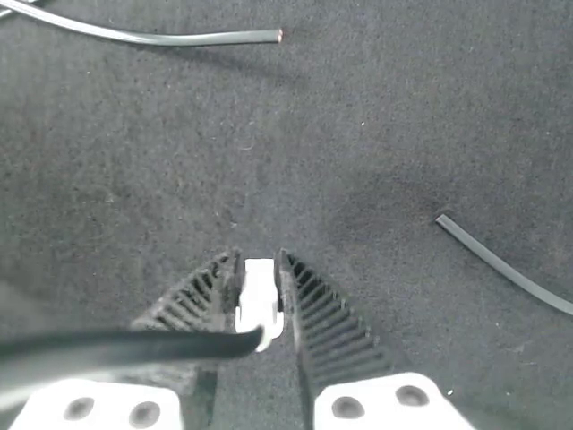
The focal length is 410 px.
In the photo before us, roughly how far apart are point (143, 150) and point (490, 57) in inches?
6.04

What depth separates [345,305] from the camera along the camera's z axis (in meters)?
0.104

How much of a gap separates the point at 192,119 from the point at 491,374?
178 millimetres

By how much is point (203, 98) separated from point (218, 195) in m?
0.043

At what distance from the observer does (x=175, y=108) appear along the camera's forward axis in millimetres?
179

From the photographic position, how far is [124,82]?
179 mm

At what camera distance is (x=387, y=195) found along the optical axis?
17.9 centimetres

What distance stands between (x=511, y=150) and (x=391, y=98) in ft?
0.183

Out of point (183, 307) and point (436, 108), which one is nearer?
point (183, 307)

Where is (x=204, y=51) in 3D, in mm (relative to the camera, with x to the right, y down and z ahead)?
(-33, -68, 175)

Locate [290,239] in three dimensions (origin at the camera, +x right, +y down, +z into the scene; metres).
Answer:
(0.004, 0.014, 0.183)

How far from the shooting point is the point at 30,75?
18.0cm

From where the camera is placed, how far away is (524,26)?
6.62 inches

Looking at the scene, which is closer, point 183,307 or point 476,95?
point 183,307

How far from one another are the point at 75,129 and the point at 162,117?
0.040 meters

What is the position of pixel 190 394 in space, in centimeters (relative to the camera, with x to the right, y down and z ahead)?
(-1.8, 3.6, 7.9)

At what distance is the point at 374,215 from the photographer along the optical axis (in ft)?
0.591

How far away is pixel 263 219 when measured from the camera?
0.599 feet

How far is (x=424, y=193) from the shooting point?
0.583ft

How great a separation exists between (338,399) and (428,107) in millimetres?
135

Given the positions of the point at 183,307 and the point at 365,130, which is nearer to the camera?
the point at 183,307
